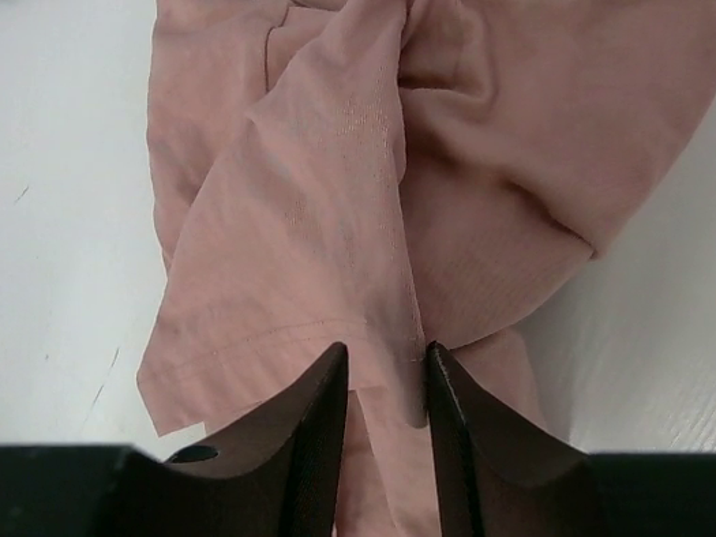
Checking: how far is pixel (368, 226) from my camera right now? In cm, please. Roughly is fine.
15
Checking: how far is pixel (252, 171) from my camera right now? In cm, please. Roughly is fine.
18
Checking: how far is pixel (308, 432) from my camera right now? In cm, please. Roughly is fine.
9
